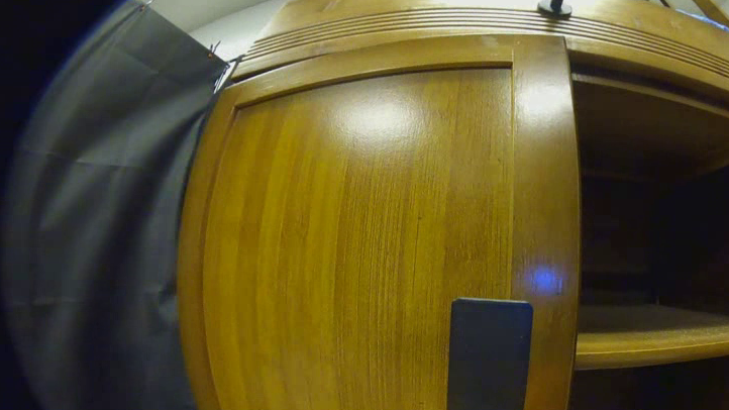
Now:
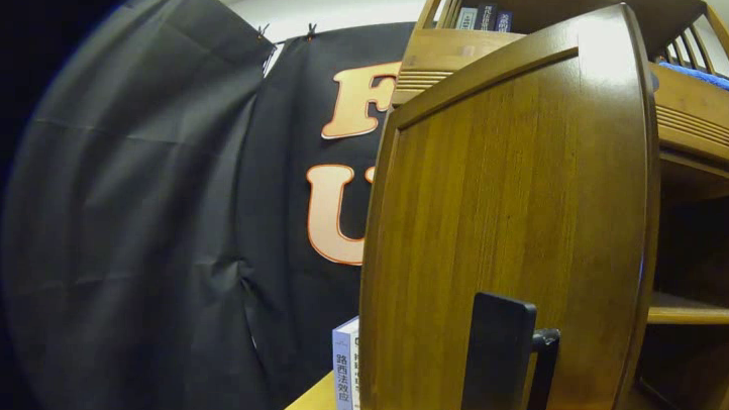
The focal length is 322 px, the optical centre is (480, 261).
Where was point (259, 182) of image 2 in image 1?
hidden
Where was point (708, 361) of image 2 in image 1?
out of view
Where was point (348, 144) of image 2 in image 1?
hidden
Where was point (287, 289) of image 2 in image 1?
hidden
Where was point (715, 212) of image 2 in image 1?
[719, 188]
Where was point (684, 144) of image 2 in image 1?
[653, 66]
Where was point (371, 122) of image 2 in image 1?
hidden
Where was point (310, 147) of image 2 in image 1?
hidden
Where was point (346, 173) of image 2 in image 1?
hidden
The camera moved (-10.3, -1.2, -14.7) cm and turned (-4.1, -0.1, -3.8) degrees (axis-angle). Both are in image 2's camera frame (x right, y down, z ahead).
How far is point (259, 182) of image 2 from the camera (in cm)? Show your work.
Same point in image 1: hidden, so can't triangulate
Depth by eye ≈ 83.3 cm
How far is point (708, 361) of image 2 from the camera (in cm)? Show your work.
Same point in image 1: out of view, so can't triangulate
Depth by eye ≈ 44.9 cm
